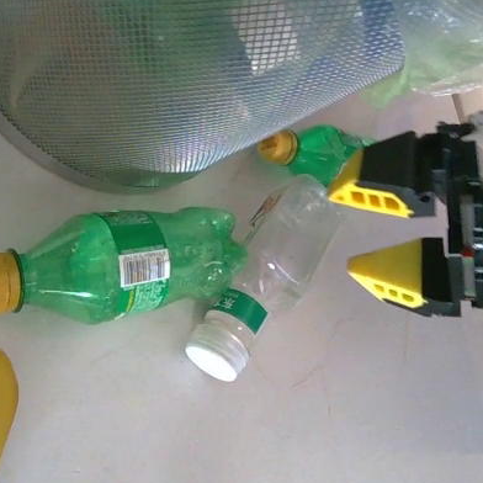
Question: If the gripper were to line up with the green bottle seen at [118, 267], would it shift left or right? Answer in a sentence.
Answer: The green bottle seen at [118, 267] is positioned to the gripper's left.

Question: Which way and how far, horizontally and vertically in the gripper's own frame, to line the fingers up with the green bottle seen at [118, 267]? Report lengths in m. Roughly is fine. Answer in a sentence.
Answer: The alignment correction needed for the green bottle seen at [118, 267] in the gripper's own frame is 0.07 m left and 0.07 m down.

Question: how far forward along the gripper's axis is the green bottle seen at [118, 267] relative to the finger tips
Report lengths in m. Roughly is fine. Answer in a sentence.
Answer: Along where the gripper points, the separation between its tips and the green bottle seen at [118, 267] is 0.14 m.

